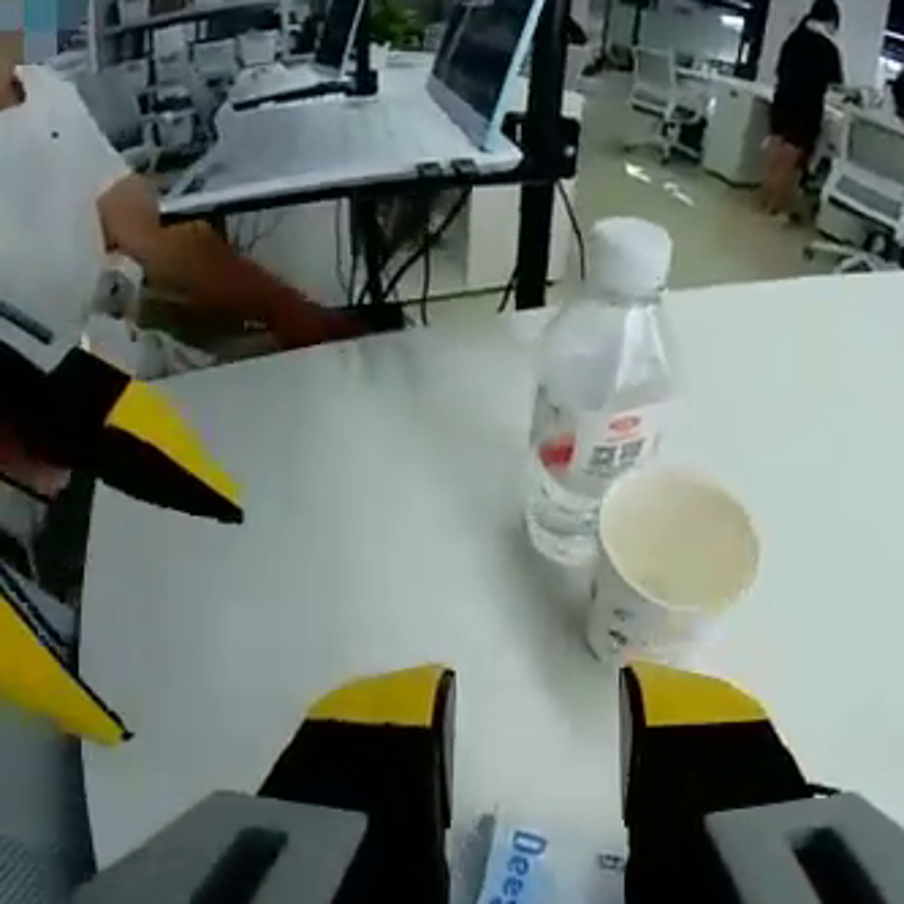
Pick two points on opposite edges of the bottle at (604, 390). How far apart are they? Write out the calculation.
Physical span ≈ 5.7 cm
Endpoints: (537, 385), (673, 397)
Apparent span = √((673 − 537)² + (397 − 385)²) = 137 px
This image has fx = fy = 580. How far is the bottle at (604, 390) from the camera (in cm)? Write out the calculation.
Distance from the camera = focal length × physical span ÷ apparent span = 580 × 5.7 ÷ 137 = 24.1 cm
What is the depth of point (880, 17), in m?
3.091
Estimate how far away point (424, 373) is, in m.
0.420
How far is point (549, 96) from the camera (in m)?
0.481
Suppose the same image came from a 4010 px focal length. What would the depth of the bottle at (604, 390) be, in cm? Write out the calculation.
Distance from the camera = focal length × physical span ÷ apparent span = 4010 × 5.7 ÷ 137 = 166.8 cm
